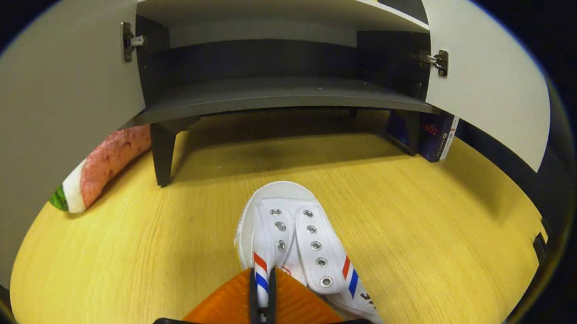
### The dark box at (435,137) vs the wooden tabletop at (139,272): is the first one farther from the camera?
Yes

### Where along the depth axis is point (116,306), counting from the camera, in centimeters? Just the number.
9.4

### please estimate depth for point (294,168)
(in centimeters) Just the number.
31.3

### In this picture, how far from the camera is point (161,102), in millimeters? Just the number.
219

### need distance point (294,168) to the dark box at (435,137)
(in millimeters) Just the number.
278

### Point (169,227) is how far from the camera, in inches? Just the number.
7.5

